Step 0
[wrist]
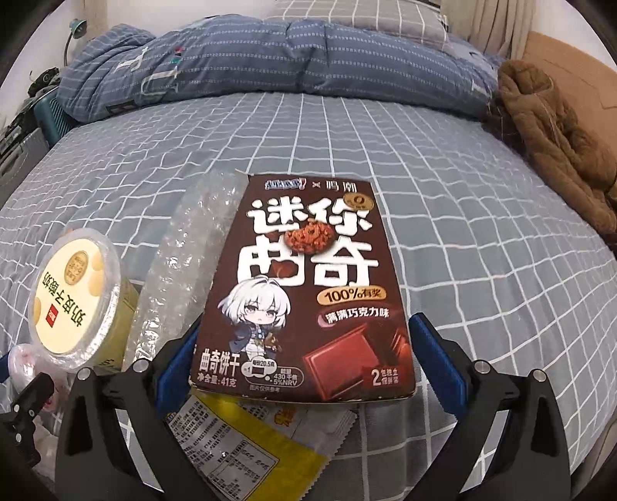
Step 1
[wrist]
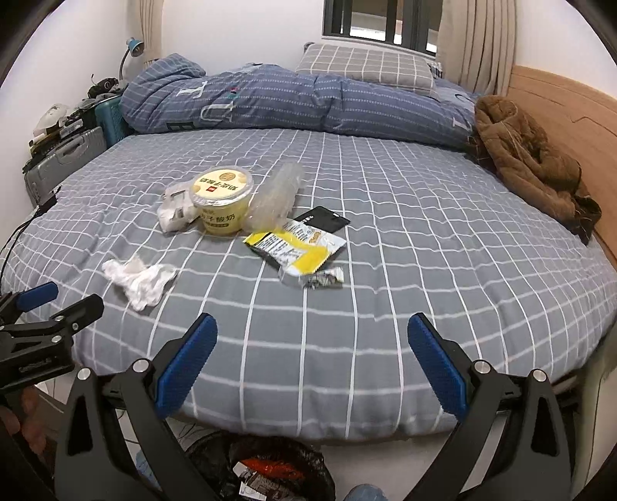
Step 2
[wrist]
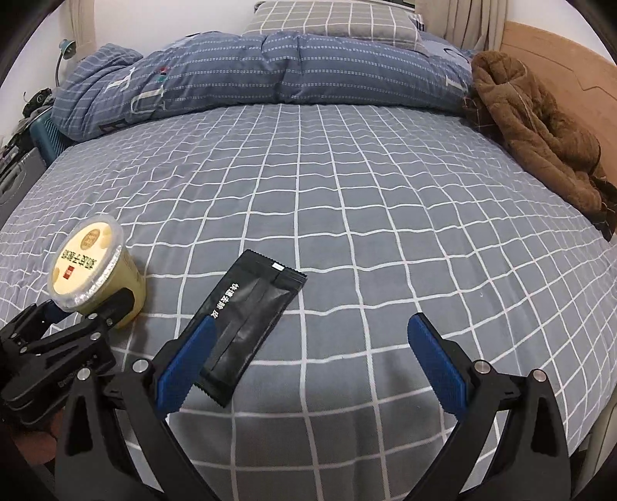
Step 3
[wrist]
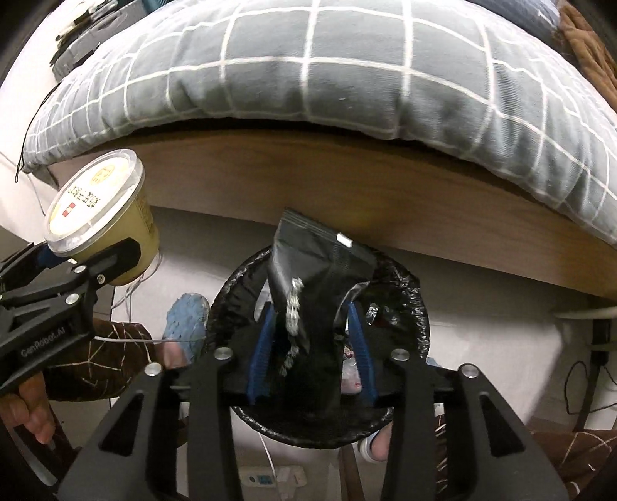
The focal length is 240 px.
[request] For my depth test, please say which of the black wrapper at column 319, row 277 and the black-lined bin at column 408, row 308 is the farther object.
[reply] The black-lined bin is further away.
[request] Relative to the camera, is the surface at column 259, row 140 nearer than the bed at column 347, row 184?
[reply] Yep
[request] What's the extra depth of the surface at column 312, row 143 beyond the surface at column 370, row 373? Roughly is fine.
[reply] Approximately 87 mm.
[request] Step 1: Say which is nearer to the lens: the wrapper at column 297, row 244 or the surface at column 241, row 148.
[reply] It looks like the wrapper at column 297, row 244 is nearer.
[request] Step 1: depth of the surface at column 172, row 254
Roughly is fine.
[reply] The surface at column 172, row 254 sits about 270 mm away.
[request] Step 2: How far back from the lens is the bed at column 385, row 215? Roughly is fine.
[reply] Somewhere near 243 mm.
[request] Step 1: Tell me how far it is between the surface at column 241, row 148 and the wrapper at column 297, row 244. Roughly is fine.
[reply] ~468 mm
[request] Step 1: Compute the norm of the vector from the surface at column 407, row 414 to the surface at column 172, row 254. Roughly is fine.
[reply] Best guess: 323 mm.
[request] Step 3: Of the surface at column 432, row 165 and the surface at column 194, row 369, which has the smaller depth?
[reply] The surface at column 194, row 369 is in front.
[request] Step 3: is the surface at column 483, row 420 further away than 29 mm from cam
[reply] Yep
